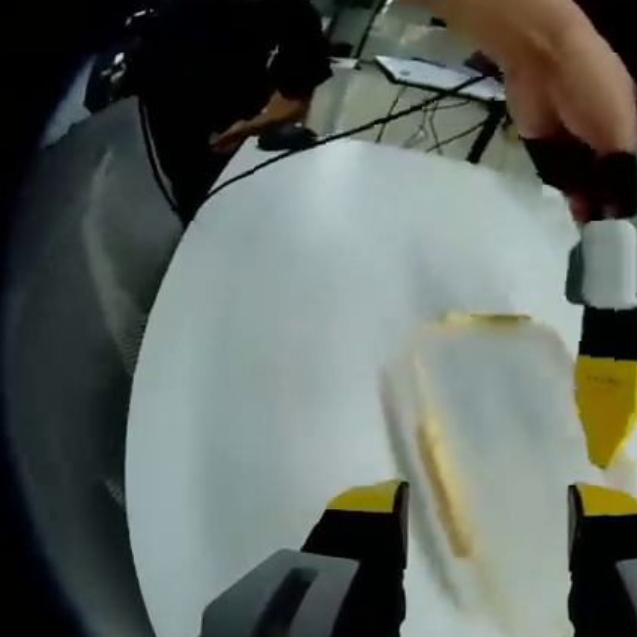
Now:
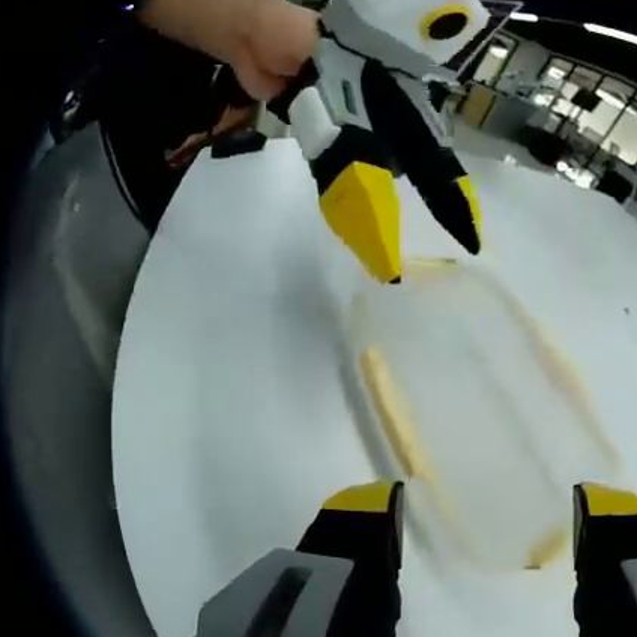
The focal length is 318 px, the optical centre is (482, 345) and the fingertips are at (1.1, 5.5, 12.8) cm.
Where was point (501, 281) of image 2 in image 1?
[558, 338]
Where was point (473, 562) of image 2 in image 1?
[506, 629]
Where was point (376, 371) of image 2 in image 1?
[426, 424]
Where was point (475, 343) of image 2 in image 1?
[530, 402]
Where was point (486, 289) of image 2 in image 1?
[543, 344]
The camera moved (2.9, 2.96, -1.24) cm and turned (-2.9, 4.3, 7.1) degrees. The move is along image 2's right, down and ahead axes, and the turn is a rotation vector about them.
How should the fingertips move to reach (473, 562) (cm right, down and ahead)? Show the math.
Match in image 1: (506, 629)
Lens distortion: too large to triangulate
Estimated depth ≈ 15.9 cm
Right of the camera ≈ -0.5 cm
Down from the camera ≈ 13.1 cm
Offset = (right, down, depth) - fingertips = (-0.5, 13.1, 15.9) - (1.1, 5.5, 12.8) = (-1.6, 7.6, 3.1) cm
Would closing now pinch that exact spot? no
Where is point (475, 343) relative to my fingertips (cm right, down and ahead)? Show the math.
Match in image 1: (530, 402)
Lens distortion: small
Without the rotation = (530, 402) rotated by (2.9, -4.3, -7.1) degrees = (511, 380)
Parallax in y = 380 - 343 = 37 px
Pixels from centre = 380 - 345 = 35 px
Depth = (focal length · move down - pixels from centre · move ahead) / parallax = (318 · 2.96 - 35 · (-1.24)) / 37 = (941.28 - (-43.4)) / 37 = 984.68 / 37 = 26.6 cm
Right of the camera = (x - centre x) · depth / focal length = (475 - 482) · 26.6 / 318 = -0.6 cm
Down from the camera = (y - centre y) · depth / focal length = (343 - 345) · 26.6 / 318 = -0.2 cm
Offset = (right, down, depth) - fingertips = (-0.6, -0.2, 26.6) - (1.1, 5.5, 12.8) = (-1.7, -5.7, 13.8) cm
Would closing now pinch that exact spot? no
